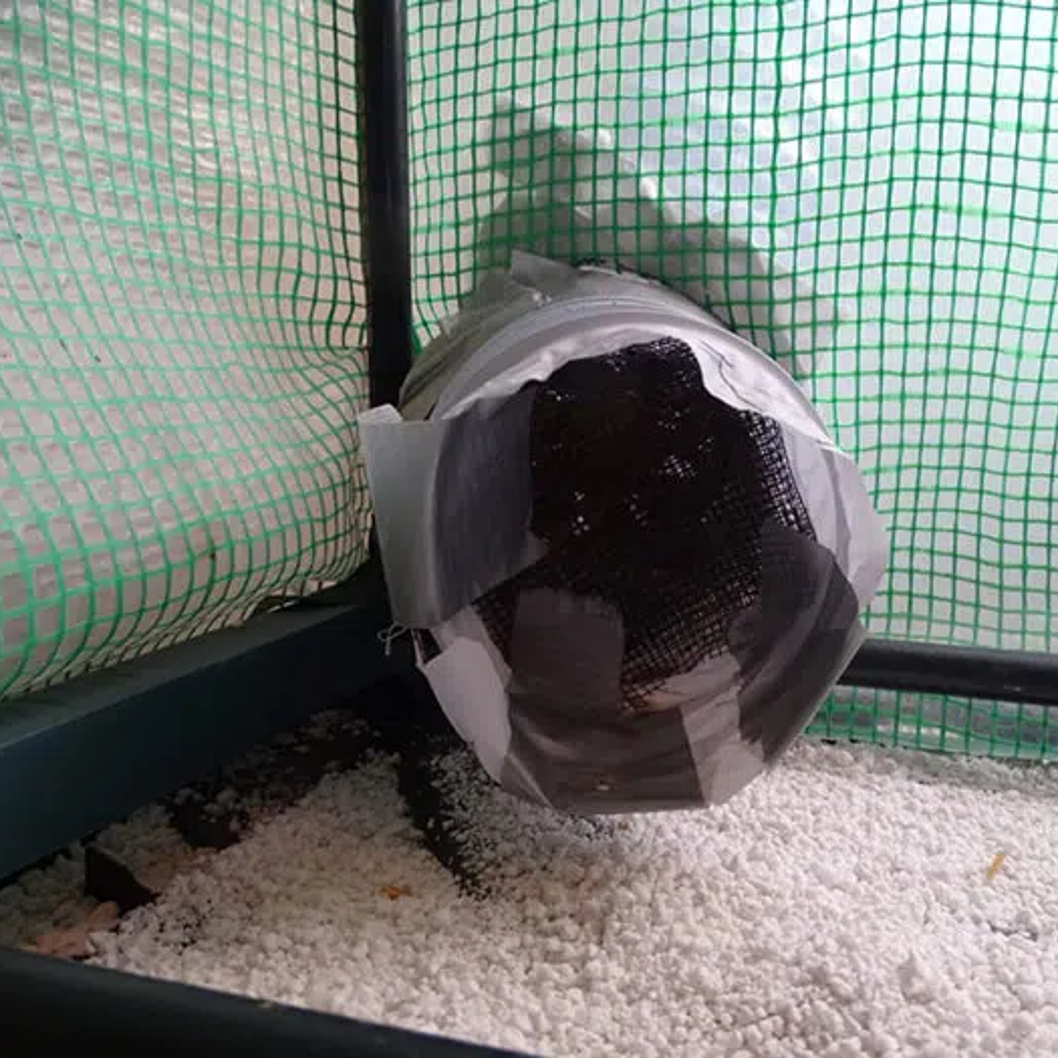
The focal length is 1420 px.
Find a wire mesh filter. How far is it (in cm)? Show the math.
Location: (649, 508)
Edge pixels: (645, 343), (645, 710)
Size in the image = 710 - 343 = 367 px
Real size ~ 8.2 cm
Distance from the camera = focal length * real size / size in the image = 1420 * 8.2 / 367 = 31.7 cm
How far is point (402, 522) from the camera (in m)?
0.279
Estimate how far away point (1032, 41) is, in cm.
32.1
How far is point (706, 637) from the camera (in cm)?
30.0
